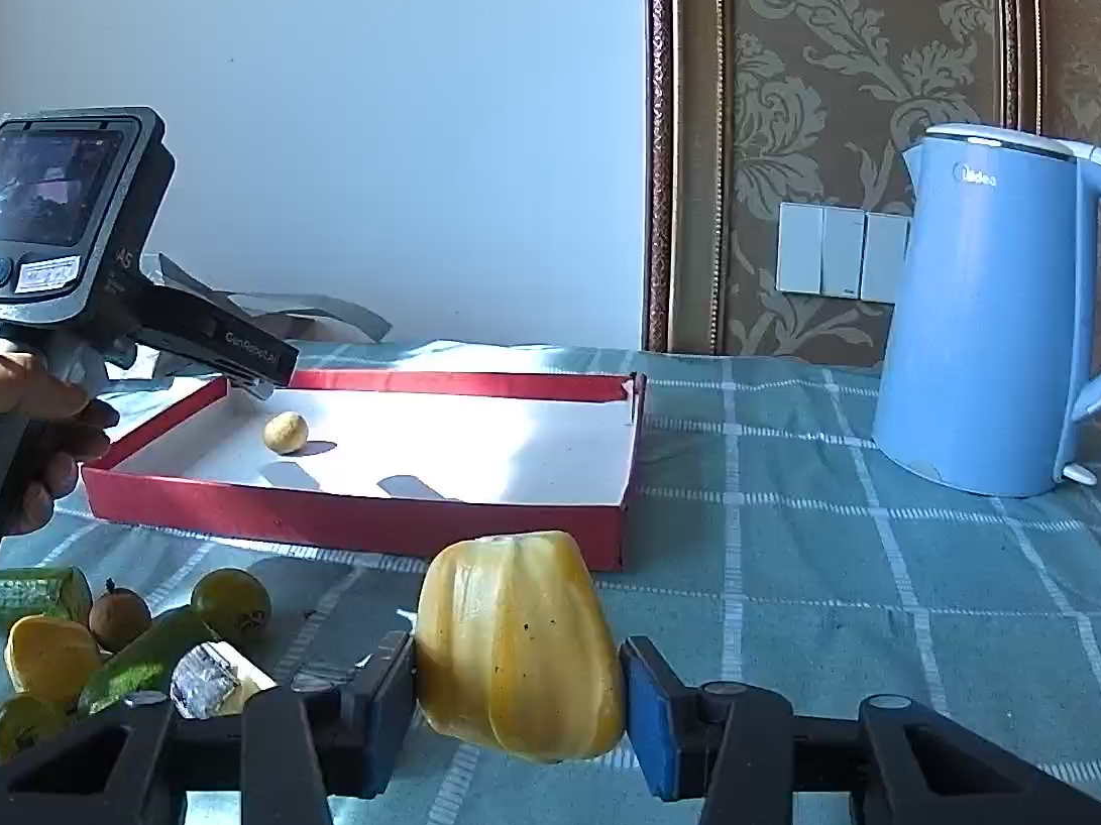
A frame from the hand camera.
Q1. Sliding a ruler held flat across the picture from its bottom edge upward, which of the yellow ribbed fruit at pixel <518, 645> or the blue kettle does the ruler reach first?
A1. the yellow ribbed fruit

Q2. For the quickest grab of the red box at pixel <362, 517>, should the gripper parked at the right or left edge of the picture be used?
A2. left

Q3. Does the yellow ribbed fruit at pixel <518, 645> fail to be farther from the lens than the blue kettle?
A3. yes

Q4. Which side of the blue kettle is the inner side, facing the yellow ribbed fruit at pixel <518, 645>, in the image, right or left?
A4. left

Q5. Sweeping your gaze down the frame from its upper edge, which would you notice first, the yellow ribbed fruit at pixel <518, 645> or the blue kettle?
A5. the blue kettle

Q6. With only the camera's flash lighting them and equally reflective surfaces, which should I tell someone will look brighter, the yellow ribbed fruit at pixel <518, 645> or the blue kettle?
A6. the yellow ribbed fruit

